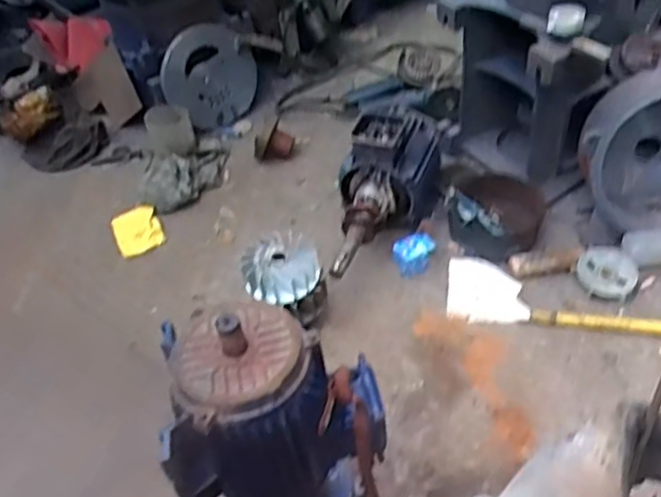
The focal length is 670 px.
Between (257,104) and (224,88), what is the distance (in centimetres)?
12.0

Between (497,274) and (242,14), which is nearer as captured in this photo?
(497,274)

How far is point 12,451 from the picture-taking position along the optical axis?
138.6 cm

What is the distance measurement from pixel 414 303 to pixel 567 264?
0.989ft

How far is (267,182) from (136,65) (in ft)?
1.380

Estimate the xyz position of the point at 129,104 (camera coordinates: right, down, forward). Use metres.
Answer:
(-0.507, -0.363, 1.683)

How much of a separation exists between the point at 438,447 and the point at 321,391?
1.250 ft

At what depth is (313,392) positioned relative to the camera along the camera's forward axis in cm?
74.7

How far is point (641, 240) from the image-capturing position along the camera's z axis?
4.216 ft

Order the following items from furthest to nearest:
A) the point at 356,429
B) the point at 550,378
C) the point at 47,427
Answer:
1. the point at 47,427
2. the point at 550,378
3. the point at 356,429

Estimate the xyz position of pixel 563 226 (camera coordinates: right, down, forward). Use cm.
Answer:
(48.8, -4.6, 140.3)

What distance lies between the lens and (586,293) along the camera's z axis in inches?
49.06

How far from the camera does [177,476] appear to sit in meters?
0.719

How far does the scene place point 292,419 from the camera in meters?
0.727

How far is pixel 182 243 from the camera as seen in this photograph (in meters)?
1.425

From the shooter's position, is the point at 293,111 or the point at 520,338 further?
the point at 293,111

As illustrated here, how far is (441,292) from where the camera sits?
4.204 feet

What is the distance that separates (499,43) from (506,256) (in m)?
0.464

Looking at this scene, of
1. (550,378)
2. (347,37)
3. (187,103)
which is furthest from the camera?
(347,37)

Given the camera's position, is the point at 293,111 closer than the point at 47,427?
No

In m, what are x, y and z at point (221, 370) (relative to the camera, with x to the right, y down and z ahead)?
(-0.118, 0.132, 0.721)

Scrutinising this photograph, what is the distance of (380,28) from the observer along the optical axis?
2150 mm

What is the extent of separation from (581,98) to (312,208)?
1.961 feet
